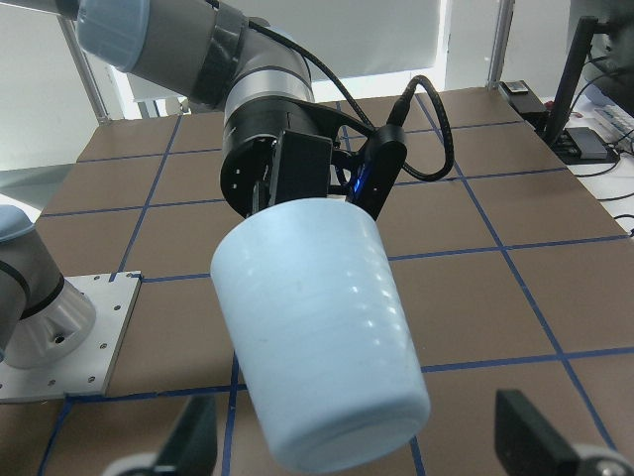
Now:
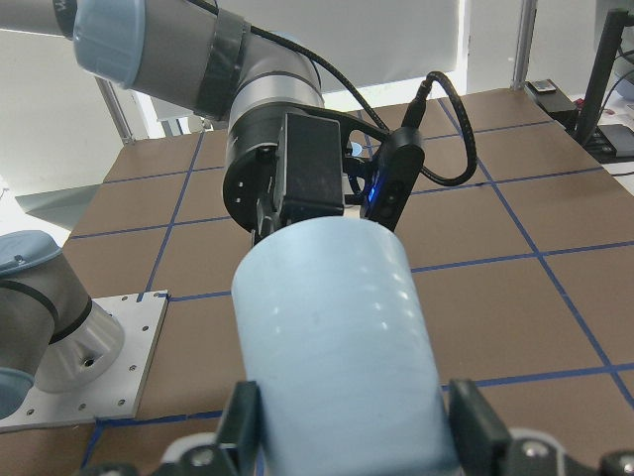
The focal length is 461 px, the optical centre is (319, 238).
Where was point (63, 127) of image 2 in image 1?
[35, 103]
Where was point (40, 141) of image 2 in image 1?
[10, 116]
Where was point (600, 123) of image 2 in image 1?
[568, 125]
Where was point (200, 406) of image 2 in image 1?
[170, 384]
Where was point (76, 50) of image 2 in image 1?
moved
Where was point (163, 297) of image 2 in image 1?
[136, 277]
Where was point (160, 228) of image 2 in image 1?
[135, 209]
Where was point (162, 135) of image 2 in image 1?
[139, 116]
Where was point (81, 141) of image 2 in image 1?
[54, 118]
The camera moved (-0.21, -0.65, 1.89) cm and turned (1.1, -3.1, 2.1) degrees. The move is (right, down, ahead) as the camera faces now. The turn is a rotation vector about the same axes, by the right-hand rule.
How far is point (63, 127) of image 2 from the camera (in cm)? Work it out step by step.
Match in image 1: (35, 103)
Lens distortion: small
Corrected for the turn = (35, 103) rotated by (-1.1, 3.1, -2.1) degrees = (65, 126)
Parallax in x = 65 - 63 = 2 px, too small to triangulate
Estimated depth ~ 236.9 cm
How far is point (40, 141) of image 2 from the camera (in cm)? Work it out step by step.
Match in image 1: (10, 116)
Lens distortion: small
Corrected for the turn = (10, 116) rotated by (-1.1, 3.1, -2.1) degrees = (42, 140)
Parallax in x = 42 - 40 = 2 px, too small to triangulate
Estimated depth ~ 242.3 cm
